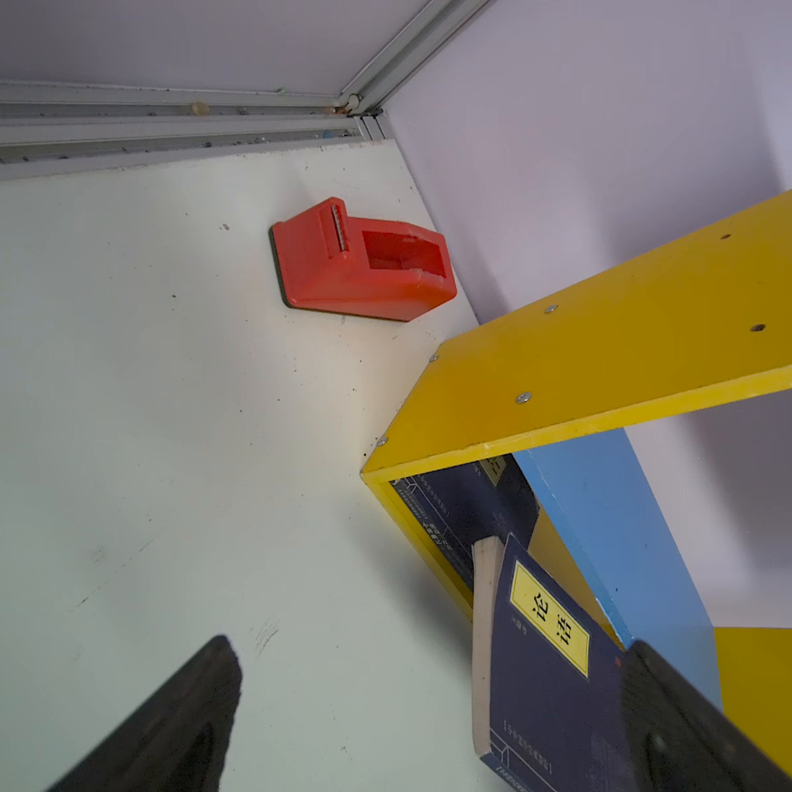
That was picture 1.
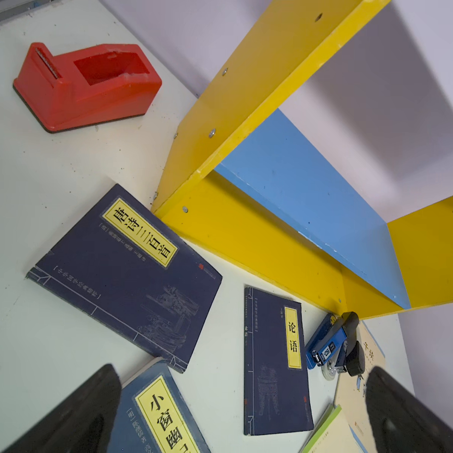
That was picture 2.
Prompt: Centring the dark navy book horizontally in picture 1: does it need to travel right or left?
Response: left

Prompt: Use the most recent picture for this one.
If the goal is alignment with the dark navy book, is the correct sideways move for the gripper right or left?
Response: left

